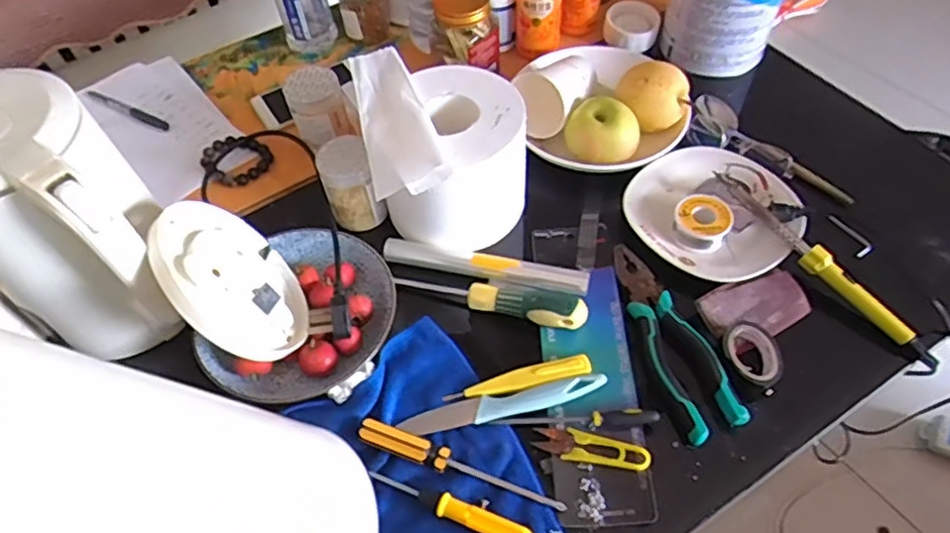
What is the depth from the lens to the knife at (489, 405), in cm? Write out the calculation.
Edges: (395, 426), (606, 383)
Physical span across the view: about 18.5 cm
Span in the image = sqrt((606 - 395)^2 + (426 - 383)^2) = 215 px
Focal length: about 640 px
Distance from the camera = focal length * physical span / span in the image = 640 * 18.5 / 215 = 55.1 cm
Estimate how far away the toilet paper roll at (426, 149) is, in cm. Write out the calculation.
Edges: (455, 65), (456, 253)
Physical span across the view: about 18.9 cm
Span in the image = sqrt((456 - 455)^2 + (253 - 65)^2) = 188 px
Distance from the camera = focal length * physical span / span in the image = 640 * 18.9 / 188 = 64.3 cm
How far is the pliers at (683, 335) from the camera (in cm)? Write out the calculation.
Edges: (626, 247), (725, 422)
Physical span across the view: about 18.5 cm
Span in the image = sqrt((725 - 626)^2 + (422 - 247)^2) = 201 px
Distance from the camera = focal length * physical span / span in the image = 640 * 18.5 / 201 = 58.9 cm
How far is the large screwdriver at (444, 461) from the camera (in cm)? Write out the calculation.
Edges: (360, 427), (564, 506)
Physical span across the view: about 17.7 cm
Span in the image = sqrt((564 - 360)^2 + (506 - 427)^2) = 219 px
Distance from the camera = focal length * physical span / span in the image = 640 * 17.7 / 219 = 51.7 cm
